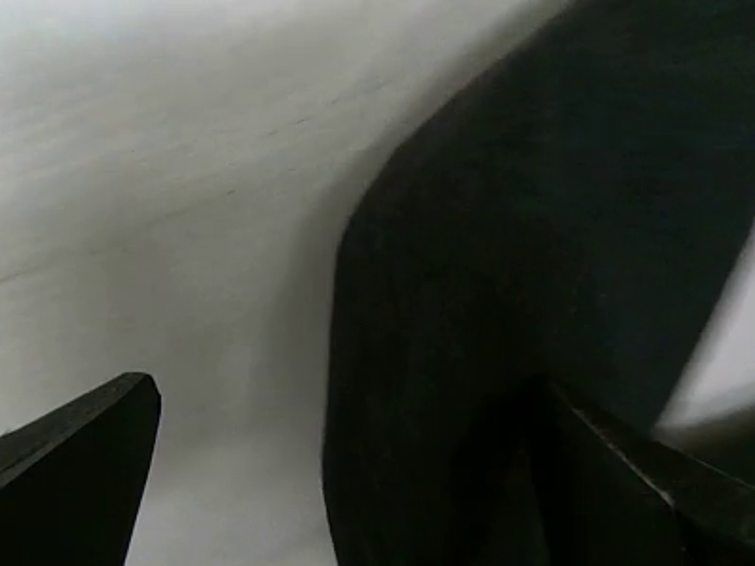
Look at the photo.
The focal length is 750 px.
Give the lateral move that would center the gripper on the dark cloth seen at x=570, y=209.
5.2 cm to the right

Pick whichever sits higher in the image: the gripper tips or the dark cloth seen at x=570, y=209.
the dark cloth seen at x=570, y=209

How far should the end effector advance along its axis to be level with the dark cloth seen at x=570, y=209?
4.5 cm

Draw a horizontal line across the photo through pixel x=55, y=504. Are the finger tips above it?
yes

